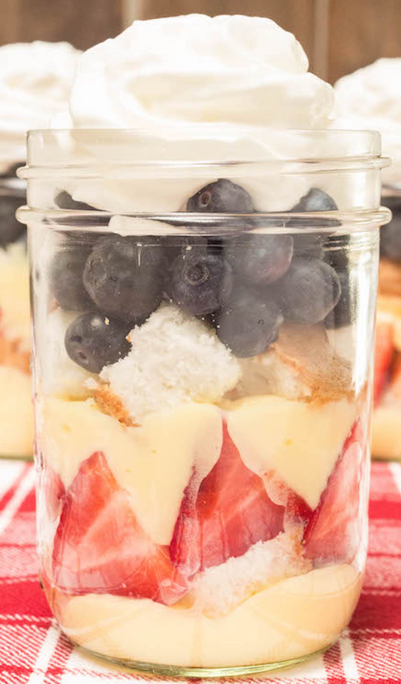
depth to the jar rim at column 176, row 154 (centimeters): 31.9
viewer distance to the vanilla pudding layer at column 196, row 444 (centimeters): 32.4
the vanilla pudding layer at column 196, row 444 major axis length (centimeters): 7.0
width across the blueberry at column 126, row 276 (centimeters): 1.9
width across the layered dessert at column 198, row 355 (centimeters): 7.7
